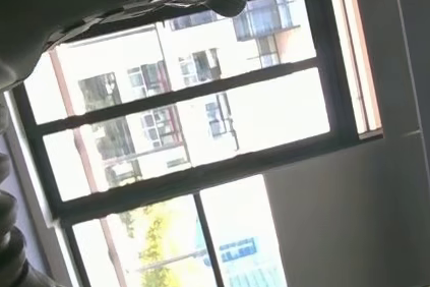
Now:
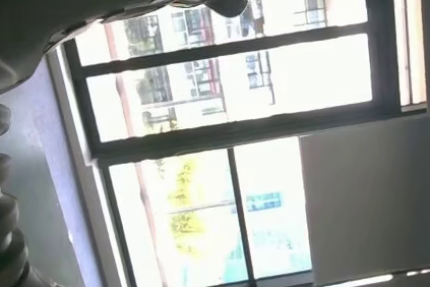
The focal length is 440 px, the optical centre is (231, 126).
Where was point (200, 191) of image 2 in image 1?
[173, 246]
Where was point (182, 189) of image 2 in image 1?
[153, 246]
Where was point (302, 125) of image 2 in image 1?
[266, 163]
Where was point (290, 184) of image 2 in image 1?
[261, 225]
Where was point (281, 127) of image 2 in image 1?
[245, 167]
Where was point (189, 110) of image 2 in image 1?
[153, 161]
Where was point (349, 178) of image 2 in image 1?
[318, 211]
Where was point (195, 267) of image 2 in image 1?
out of view
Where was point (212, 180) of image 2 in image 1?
[184, 233]
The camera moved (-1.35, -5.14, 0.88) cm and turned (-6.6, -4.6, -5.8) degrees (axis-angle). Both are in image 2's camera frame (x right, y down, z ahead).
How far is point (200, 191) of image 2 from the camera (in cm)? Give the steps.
Same point in image 1: (173, 246)
Lens distortion: small
Without the rotation = (173, 246) rotated by (6.6, 4.6, 5.8) degrees = (201, 188)
Disparity in y = 188 - 191 = -3 px, too small to triangulate
Depth by eye: about 316.2 cm
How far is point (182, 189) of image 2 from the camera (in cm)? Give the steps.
Same point in image 1: (153, 246)
Lens distortion: small
Without the rotation = (153, 246) rotated by (6.6, 4.6, 5.8) degrees = (182, 186)
Disparity in y = 186 - 189 = -3 px, too small to triangulate
Depth by eye: about 316.1 cm
